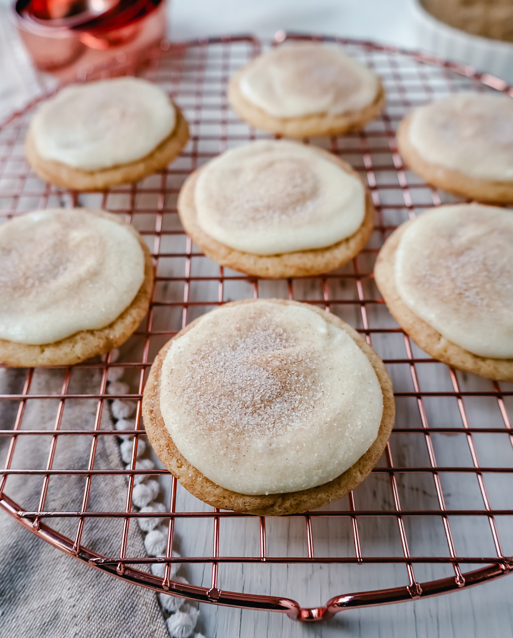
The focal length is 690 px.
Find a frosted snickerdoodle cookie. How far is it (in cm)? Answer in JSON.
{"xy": [269, 406], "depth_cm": 20.4}
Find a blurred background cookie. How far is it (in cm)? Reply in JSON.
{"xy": [277, 208], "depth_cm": 25.4}
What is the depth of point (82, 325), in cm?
22.9
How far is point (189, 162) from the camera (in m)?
0.312
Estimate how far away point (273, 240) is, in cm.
24.6
